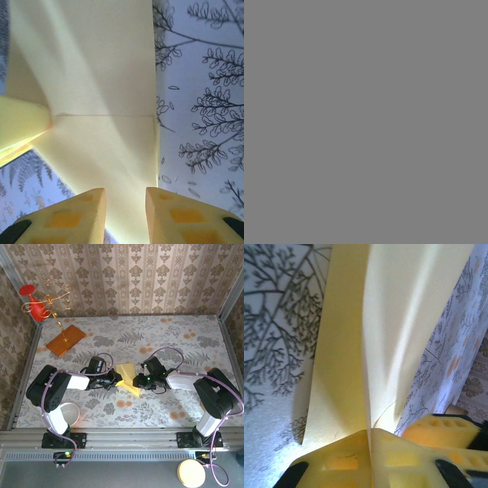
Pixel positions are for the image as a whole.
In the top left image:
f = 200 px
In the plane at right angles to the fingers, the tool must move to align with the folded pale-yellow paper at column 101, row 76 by 1in left and 2in up.
